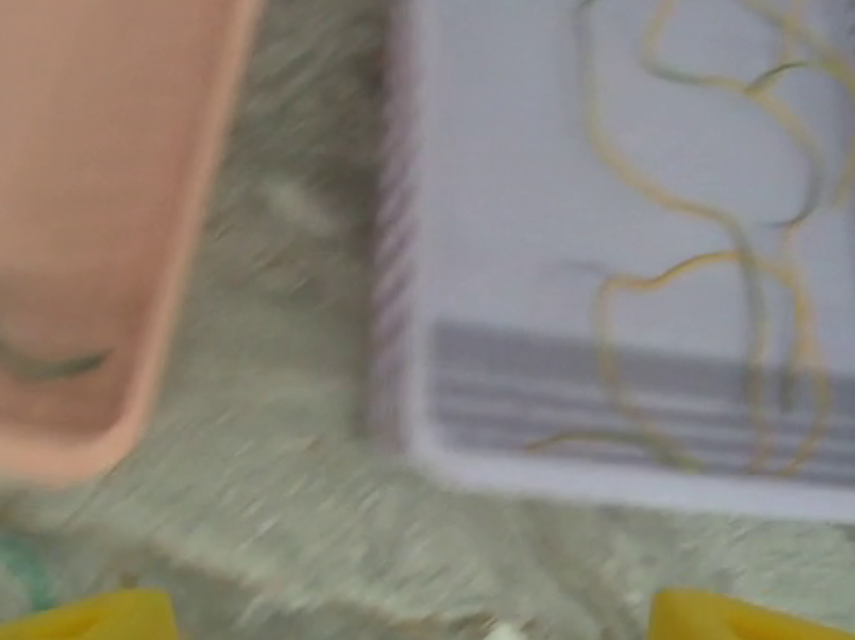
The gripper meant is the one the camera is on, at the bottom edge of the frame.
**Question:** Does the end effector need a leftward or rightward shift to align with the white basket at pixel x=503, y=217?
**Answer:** right

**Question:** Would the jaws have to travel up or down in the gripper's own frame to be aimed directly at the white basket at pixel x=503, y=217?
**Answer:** down

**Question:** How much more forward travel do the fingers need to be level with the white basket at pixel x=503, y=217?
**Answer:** about 25.8 cm

